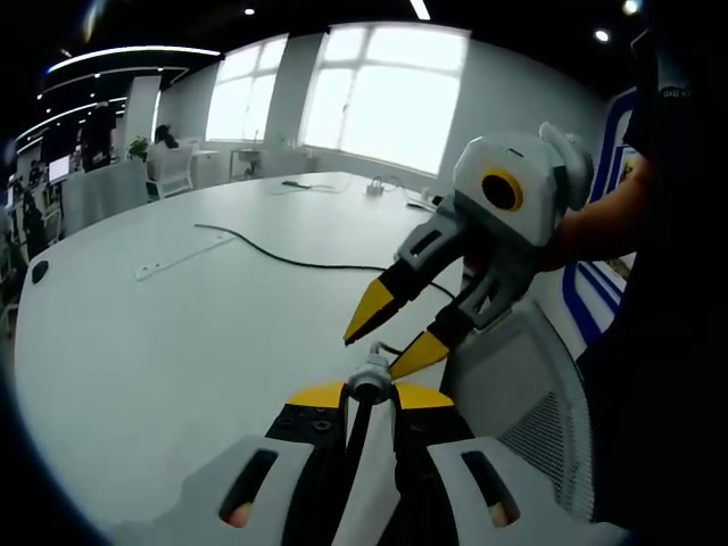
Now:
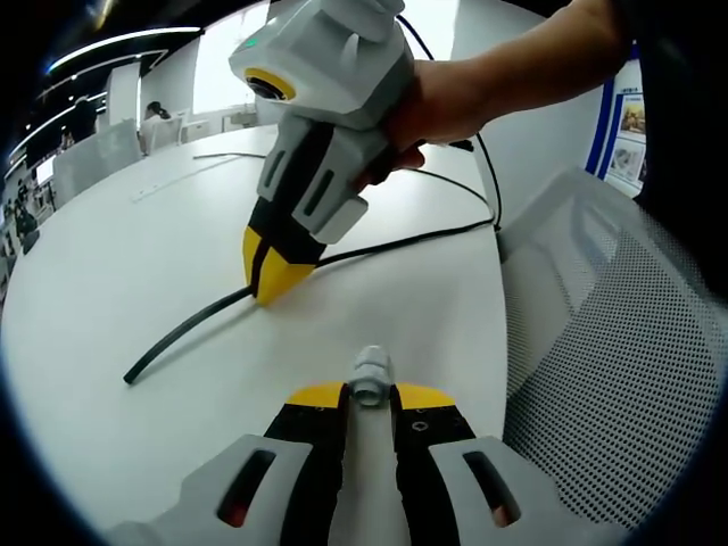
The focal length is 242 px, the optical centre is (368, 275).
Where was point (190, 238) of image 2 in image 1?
[193, 354]
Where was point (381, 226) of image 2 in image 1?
[343, 359]
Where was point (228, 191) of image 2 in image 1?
[222, 297]
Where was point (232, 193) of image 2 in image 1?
[225, 302]
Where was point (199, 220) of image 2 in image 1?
[199, 333]
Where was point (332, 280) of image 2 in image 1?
hidden
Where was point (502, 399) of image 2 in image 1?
[397, 506]
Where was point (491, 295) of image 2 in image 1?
hidden
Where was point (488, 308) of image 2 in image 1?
hidden
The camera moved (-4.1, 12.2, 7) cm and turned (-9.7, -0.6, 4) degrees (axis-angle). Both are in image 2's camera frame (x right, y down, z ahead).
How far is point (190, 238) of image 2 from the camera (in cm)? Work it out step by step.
Match in image 1: (193, 354)
Lens distortion: too large to triangulate
Depth ~ 20.8 cm
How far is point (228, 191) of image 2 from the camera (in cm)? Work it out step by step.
Match in image 1: (222, 297)
Lens distortion: too large to triangulate
Depth ~ 31.0 cm
